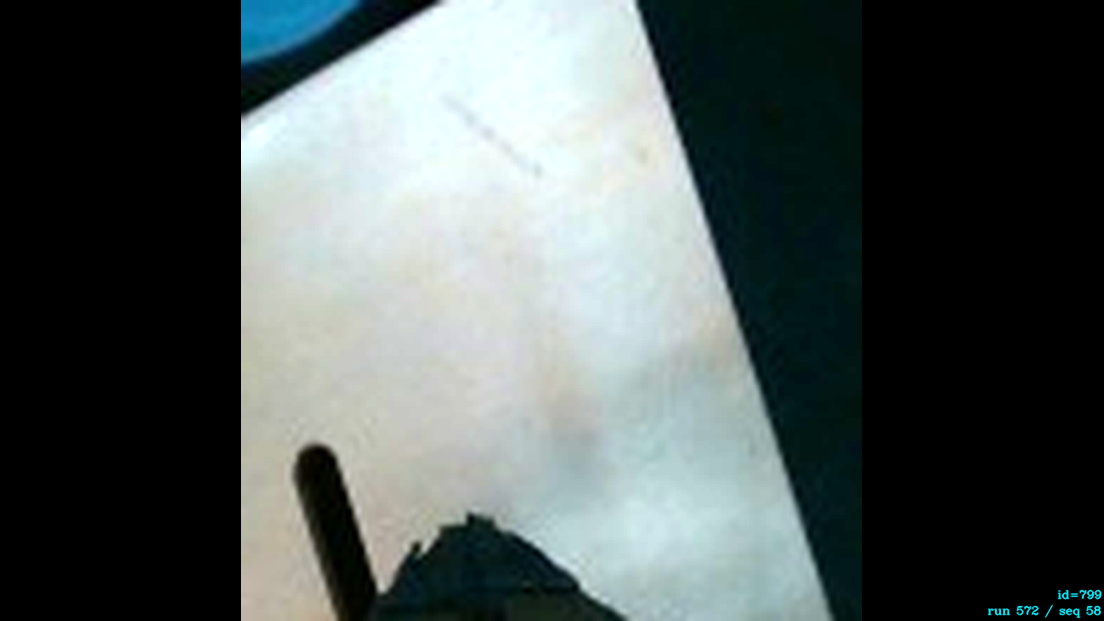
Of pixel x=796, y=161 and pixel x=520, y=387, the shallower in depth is pixel x=520, y=387.
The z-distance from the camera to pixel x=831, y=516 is 0.248 m.
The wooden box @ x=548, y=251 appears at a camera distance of 0.146 m.
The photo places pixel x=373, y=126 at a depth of 0.146 m.
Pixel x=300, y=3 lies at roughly 0.241 m from the camera.
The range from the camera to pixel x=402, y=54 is 0.147 m.
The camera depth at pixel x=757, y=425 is 0.146 m.
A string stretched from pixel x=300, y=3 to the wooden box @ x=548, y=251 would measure 0.129 m.
